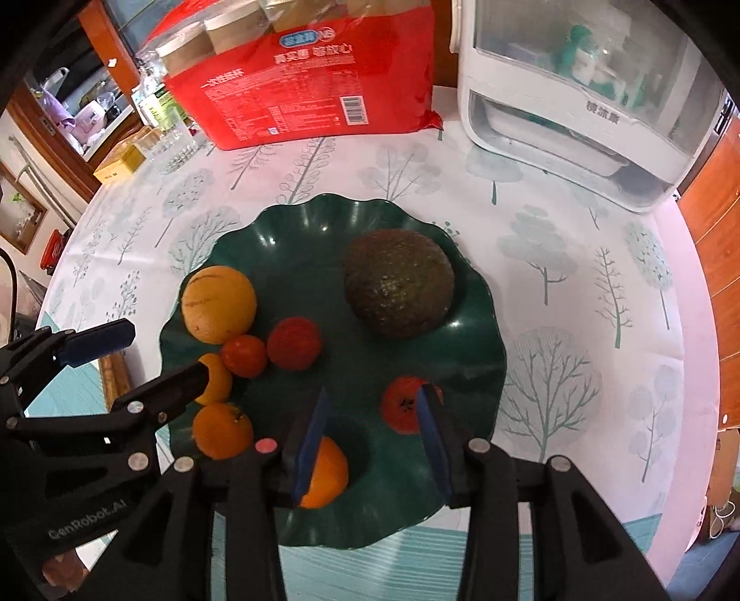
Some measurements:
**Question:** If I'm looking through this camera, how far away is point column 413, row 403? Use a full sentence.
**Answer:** Point column 413, row 403 is at a depth of 0.142 metres.

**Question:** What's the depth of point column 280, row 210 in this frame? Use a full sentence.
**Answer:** The camera is separated from point column 280, row 210 by 0.207 metres.

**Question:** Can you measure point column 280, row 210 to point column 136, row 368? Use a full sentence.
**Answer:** Going straight from point column 280, row 210 to point column 136, row 368 covers 0.209 metres.

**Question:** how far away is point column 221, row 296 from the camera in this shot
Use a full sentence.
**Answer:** The estimated depth of point column 221, row 296 from the camera is 0.156 metres.

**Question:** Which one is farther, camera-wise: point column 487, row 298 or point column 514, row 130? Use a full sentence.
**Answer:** Measured from the camera, the farther of point column 487, row 298 and point column 514, row 130 is point column 514, row 130.

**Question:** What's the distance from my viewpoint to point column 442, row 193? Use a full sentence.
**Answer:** The picture puts point column 442, row 193 at a depth of 0.226 metres.

